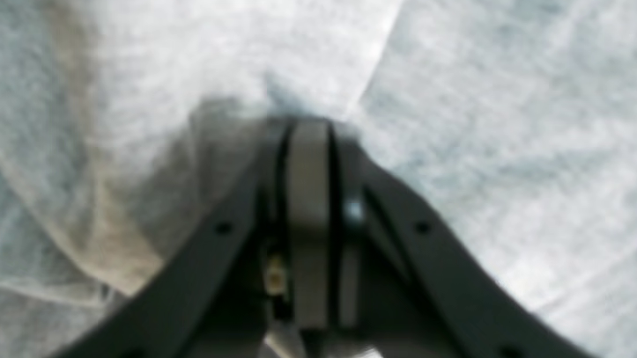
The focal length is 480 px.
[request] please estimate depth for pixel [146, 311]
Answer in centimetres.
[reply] 6.6 centimetres
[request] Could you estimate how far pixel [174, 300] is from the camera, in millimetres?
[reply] 68 millimetres
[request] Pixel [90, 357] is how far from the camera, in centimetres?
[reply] 5.8 centimetres
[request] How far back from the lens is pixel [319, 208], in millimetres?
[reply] 88 millimetres
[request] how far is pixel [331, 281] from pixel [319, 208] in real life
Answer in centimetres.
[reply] 1.5 centimetres
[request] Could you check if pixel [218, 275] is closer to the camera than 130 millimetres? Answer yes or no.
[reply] yes
